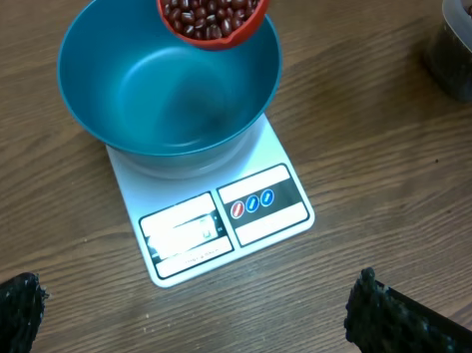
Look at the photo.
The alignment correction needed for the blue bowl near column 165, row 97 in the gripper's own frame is 3cm left and 1cm up.
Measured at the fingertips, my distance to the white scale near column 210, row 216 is 19cm.
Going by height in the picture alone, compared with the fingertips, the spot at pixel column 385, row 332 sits lower.
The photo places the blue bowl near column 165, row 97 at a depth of 30cm.
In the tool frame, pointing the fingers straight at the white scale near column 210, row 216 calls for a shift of 1cm right and 8cm down.
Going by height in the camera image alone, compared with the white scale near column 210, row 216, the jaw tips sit lower.
